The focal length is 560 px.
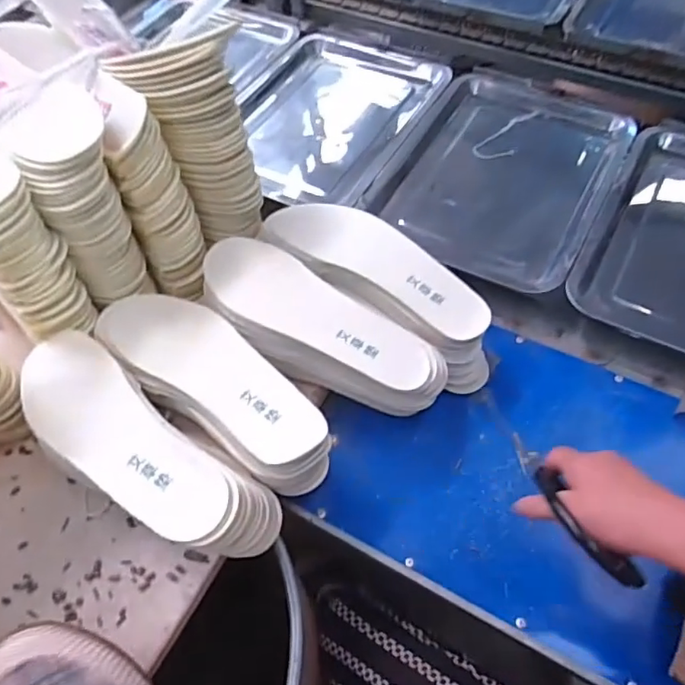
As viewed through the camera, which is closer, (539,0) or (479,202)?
(479,202)

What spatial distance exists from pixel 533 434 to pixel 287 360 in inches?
10.41

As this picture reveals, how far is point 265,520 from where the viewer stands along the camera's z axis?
18.43 inches

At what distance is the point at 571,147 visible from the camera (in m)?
0.79

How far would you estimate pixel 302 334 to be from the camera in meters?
0.53

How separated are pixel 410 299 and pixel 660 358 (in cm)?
28.4

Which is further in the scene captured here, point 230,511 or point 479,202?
point 479,202

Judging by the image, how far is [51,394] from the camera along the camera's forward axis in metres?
0.50

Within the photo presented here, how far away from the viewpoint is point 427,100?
33.11 inches

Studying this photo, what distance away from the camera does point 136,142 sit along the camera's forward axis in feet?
1.68

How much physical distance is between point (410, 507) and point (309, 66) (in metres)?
0.73

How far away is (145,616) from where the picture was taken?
45.9 cm

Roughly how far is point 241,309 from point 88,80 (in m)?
0.26

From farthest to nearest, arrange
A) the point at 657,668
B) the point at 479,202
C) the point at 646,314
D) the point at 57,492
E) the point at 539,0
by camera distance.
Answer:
the point at 539,0 > the point at 479,202 > the point at 646,314 > the point at 57,492 > the point at 657,668

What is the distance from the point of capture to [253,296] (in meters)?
0.55

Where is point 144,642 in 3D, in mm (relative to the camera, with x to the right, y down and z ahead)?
(-160, 244, 447)

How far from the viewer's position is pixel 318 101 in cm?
88.3

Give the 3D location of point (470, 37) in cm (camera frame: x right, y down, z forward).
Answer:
(21.8, -51.0, 97.4)

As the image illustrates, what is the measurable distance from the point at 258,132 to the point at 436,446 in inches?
21.60

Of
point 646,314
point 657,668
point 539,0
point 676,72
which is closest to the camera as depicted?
point 657,668

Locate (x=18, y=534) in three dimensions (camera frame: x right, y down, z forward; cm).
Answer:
(-29.0, 17.4, 50.8)

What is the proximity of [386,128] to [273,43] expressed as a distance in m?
0.29

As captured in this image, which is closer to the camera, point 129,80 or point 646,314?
point 129,80
